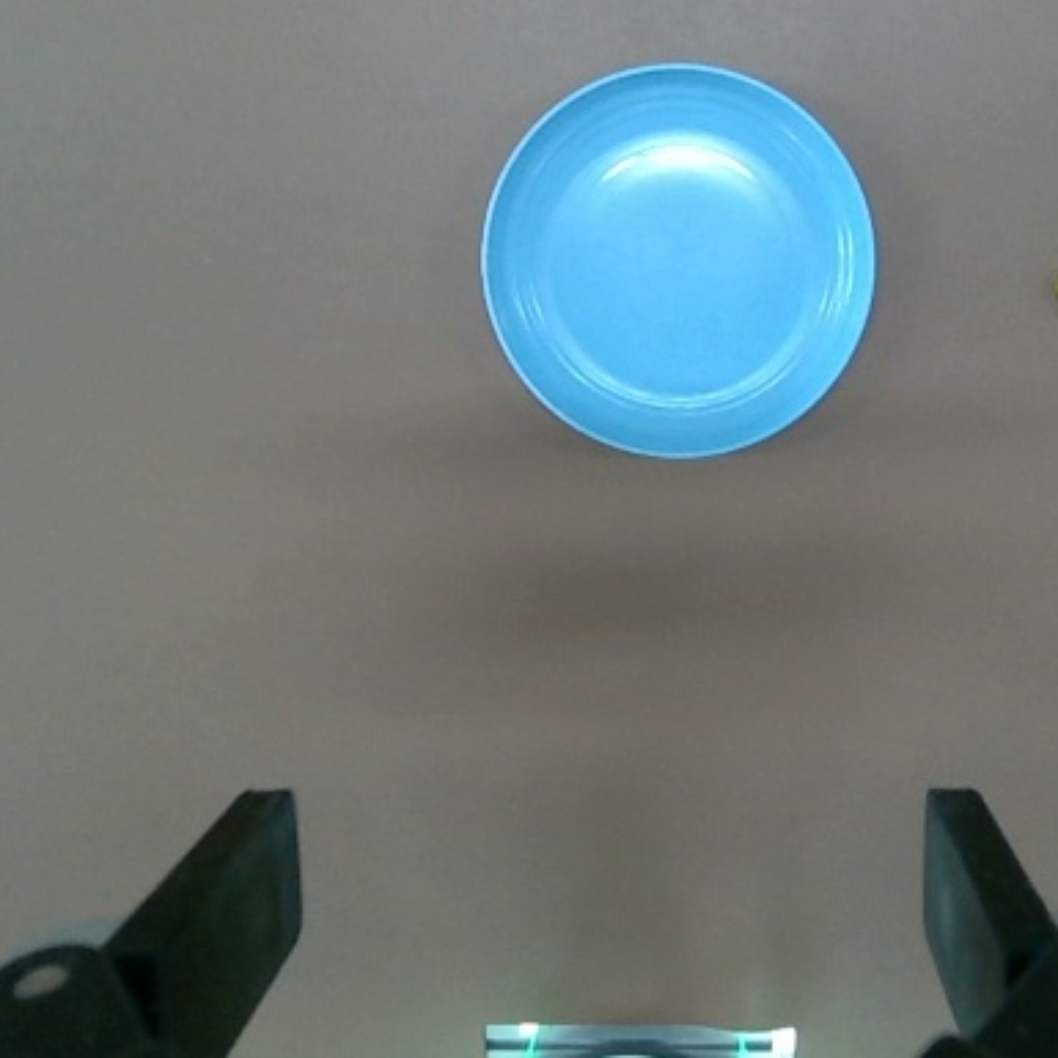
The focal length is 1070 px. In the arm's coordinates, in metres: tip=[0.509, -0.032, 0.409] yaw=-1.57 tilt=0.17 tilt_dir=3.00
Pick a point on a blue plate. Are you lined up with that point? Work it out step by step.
Blue plate: pixel (677, 232)
Where the gripper would land: (679, 334)
Error right in the image ≈ -0.001 m
Error up in the image ≈ 0.054 m
Image right, in the arm's axes = (cos(yaw), sin(yaw)) = (cos(-1.57), sin(-1.57)) = (0.001, -1.000)
Image up, in the arm's axes = (-sin(yaw), cos(yaw)) = (1.000, 0.001)
Move = error right × image right + error up × image up = -0.001 × (0.001, -1.000) + 0.054 × (1.000, 0.001) = (0.054, 0.001) m
Target = tip + move = (0.509, -0.032) + (0.054, 0.001) = (0.563, -0.031) m
Length of the move = √(0.054² + 0.001²) = 0.054 m
Lined up (within 0.02 m)? 0.054 ≥ 0.02, so no
